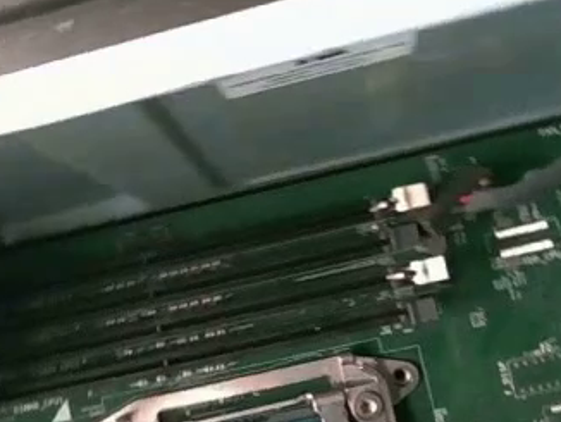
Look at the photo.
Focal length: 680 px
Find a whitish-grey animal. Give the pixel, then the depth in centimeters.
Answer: not visible
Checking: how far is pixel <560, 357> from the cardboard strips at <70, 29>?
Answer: not in frame
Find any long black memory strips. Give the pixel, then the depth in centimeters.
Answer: <191, 298>, 20.5 cm
